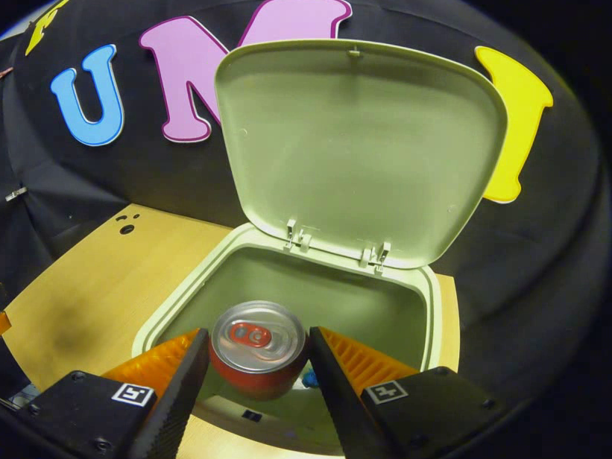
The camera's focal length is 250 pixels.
Q1. Which one is deeper in the image, the point at (453, 308) or the red pop can seen at (256, 338)?
A1. The point at (453, 308)

Q2. Tell me the distance from the viewpoint to the pale green garbage bin seen at (174, 296). Measure in centimetres.
A2. 15.1 centimeters

Q3. Is it the point at (338, 294) or the point at (367, 197) that's farther from the camera?
A3. The point at (338, 294)

Q4. What's the distance to the point at (89, 285) from the camera position? Measure in centimetres.
A4. 39.7 centimeters

Q5. How much larger is the depth of the point at (124, 108) than that of the point at (438, 174)? Measure in centimetres.
A5. 20.1 centimeters

Q6. Range to the point at (183, 366)? Measure in centimetres.
A6. 8.6 centimeters

Q7. In the actual world, the point at (124, 108) is how far from the red pop can seen at (256, 338)? Measure in centimetres.
A7. 54.1 centimeters

